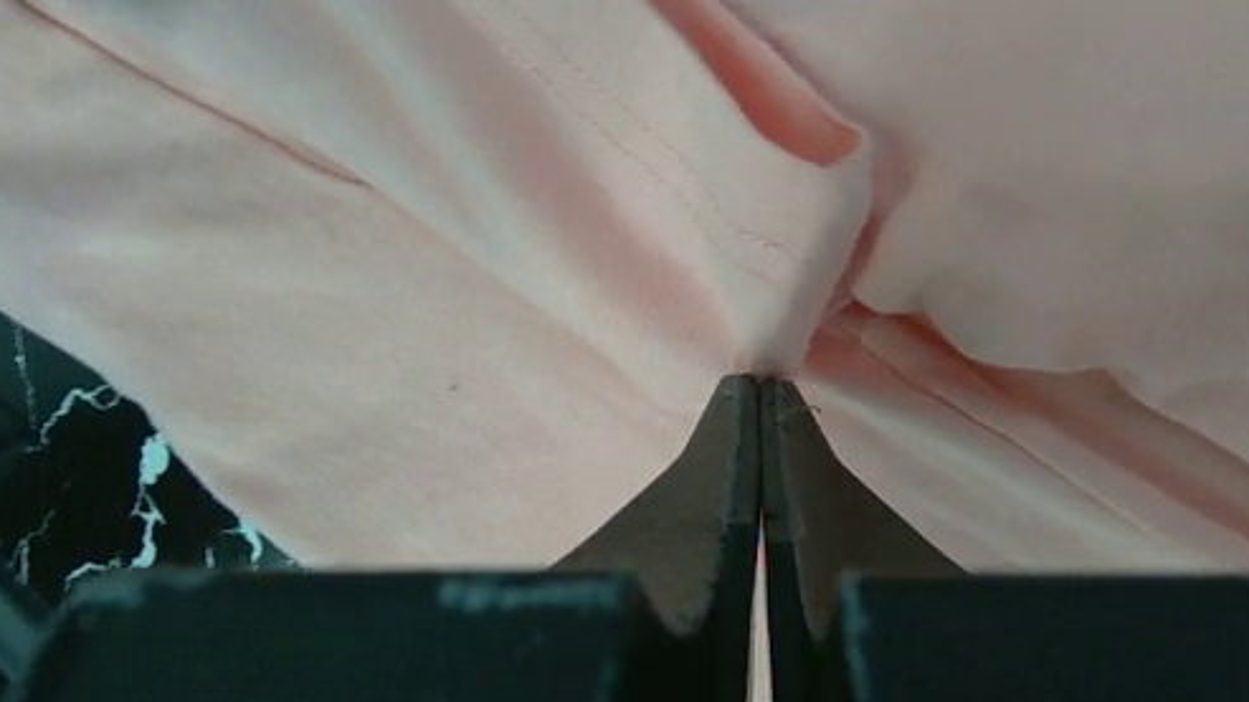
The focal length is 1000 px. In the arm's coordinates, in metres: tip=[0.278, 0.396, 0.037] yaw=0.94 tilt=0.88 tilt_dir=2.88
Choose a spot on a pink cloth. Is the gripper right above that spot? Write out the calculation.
Pink cloth: pixel (943, 41)
Spot straight below the gripper: (794, 387)
Error right in the picture ≈ 0.025 m
Error up in the picture ≈ 0.054 m
Picture right, in the arm's axes = (cos(yaw), sin(yaw)) = (cos(0.94), sin(0.94)) = (0.590, 0.808)
Picture up, in the arm's axes = (-sin(yaw), cos(yaw)) = (-0.808, 0.590)
Move = error right · picture right + error up · picture up = 0.025 · (0.590, 0.808) + 0.054 · (-0.808, 0.590) = (-0.029, 0.052) m
Target = tip + move = (0.278, 0.396) + (-0.029, 0.052) = (0.249, 0.448) m
Length of the move = √((-0.029)² + 0.052²) = 0.060 m
Lined up (within 0.02 m)? 0.060 ≥ 0.02, so no
